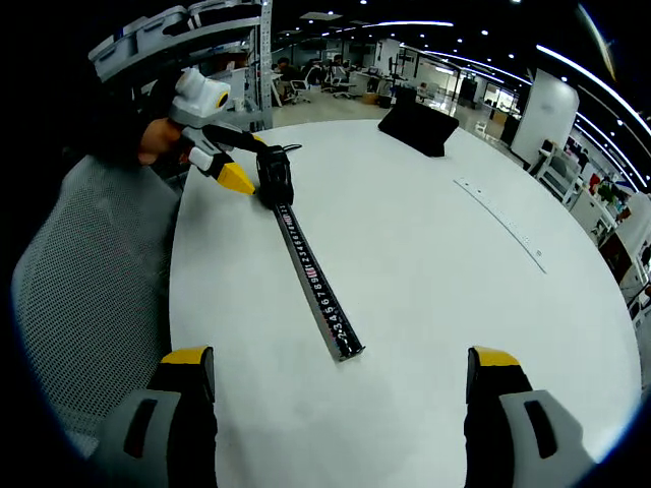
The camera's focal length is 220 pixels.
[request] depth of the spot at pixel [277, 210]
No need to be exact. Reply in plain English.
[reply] The z-distance from the camera to the spot at pixel [277, 210] is 307 millimeters.
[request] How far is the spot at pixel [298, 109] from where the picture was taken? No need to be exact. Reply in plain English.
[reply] Measured from the camera, the spot at pixel [298, 109] is 3267 millimeters away.
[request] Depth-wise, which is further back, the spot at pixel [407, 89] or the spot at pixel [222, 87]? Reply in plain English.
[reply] Between the spot at pixel [407, 89] and the spot at pixel [222, 87], the object deeper in the scene is the spot at pixel [407, 89].
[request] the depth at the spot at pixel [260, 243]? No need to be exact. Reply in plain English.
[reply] In camera coordinates, the spot at pixel [260, 243] has a depth of 278 millimeters.
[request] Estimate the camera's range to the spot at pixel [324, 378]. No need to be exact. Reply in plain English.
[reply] Looking through the camera, the spot at pixel [324, 378] is about 175 millimeters away.
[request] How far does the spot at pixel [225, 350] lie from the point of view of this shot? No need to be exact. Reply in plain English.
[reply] The spot at pixel [225, 350] appears at a camera distance of 183 millimeters.
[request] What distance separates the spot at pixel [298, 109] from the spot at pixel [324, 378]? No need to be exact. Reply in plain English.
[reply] The 3D distance between the spot at pixel [298, 109] and the spot at pixel [324, 378] comes to 4124 millimeters.
